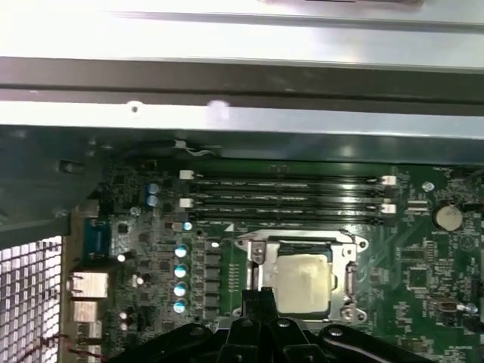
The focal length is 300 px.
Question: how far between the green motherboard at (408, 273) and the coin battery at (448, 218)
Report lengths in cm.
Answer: 5.2 centimetres.

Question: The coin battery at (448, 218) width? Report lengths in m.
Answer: 0.023 metres.

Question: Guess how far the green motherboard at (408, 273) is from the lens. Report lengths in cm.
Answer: 23.2 centimetres.

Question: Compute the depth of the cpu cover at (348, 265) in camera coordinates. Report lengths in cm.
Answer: 22.6 centimetres.

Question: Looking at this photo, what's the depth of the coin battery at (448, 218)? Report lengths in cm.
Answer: 22.8 centimetres.

